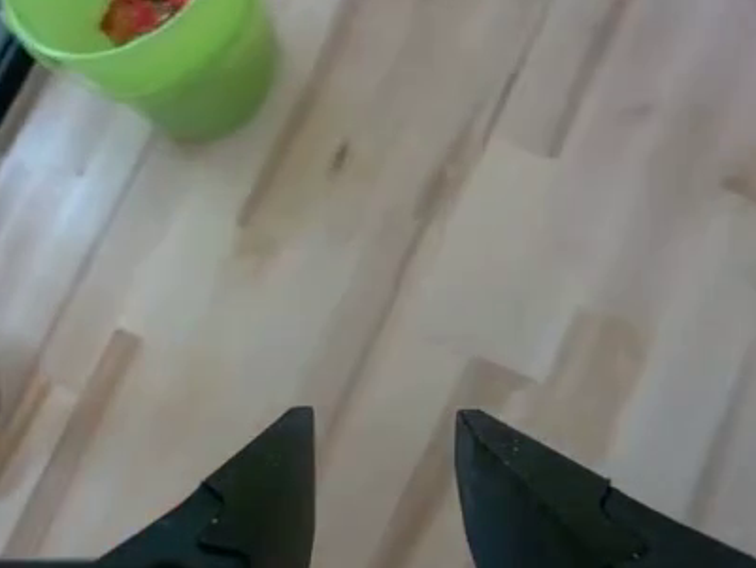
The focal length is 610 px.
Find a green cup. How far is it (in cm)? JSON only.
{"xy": [189, 74], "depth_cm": 34.2}
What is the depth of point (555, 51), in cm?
37.8
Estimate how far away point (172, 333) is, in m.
0.400
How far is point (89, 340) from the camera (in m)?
0.415
